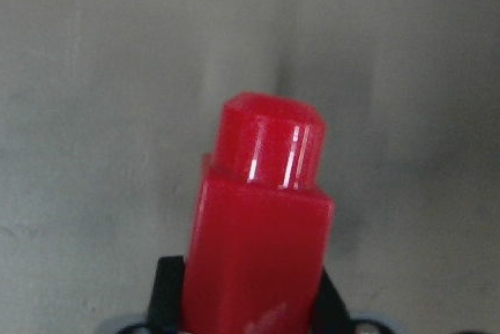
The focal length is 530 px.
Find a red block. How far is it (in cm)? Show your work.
Pixel: (263, 214)
Edges: (196, 210), (328, 232)
Size in pixels = √((328 − 196)² + (232 − 210)²) = 134 px
Physical size ≈ 3.2 cm
Distance = focal length × physical size / size in pixels = 530 × 3.2 / 134 = 12.7 cm
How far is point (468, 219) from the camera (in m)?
0.18
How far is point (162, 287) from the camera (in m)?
0.13
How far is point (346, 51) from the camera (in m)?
0.17
